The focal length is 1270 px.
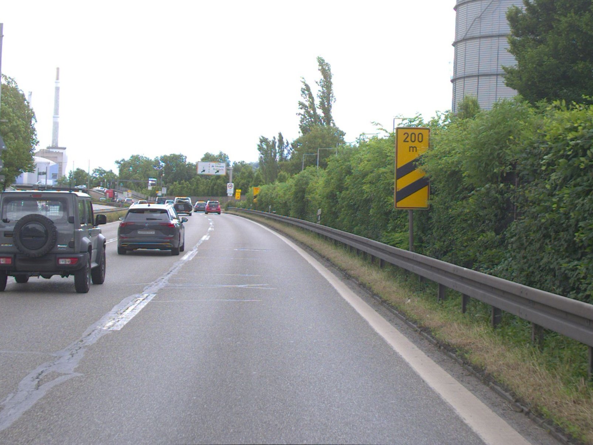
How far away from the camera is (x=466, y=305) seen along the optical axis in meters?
16.3

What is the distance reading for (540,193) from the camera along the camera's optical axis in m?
15.1

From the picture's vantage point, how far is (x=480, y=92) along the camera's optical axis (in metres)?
56.2

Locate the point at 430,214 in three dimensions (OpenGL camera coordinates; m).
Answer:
(2.51, 0.14, -23.78)

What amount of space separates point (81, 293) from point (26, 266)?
1.00 m

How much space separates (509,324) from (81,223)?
8.46 m

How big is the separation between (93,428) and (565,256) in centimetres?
688

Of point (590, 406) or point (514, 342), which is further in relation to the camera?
point (514, 342)

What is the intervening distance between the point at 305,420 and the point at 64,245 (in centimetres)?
1147

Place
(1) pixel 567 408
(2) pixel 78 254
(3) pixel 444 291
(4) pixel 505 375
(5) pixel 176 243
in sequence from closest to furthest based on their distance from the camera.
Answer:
(1) pixel 567 408, (4) pixel 505 375, (3) pixel 444 291, (2) pixel 78 254, (5) pixel 176 243

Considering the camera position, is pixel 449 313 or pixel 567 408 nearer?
pixel 567 408

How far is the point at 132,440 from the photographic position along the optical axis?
8232 millimetres

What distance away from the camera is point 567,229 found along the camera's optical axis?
14163 mm

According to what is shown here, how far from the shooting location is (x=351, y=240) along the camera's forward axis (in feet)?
124

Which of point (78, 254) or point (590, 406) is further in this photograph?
point (78, 254)

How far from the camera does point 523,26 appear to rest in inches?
1249

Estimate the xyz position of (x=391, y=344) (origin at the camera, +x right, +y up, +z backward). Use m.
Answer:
(1.06, -1.36, -14.26)

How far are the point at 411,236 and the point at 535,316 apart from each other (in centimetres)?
1369

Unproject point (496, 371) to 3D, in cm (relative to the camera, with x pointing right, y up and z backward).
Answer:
(173, -128, -1100)

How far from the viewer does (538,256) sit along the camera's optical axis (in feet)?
48.9

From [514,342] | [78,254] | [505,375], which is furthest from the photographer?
[78,254]

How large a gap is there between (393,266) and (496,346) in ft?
42.7

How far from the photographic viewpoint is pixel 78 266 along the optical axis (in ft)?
65.0
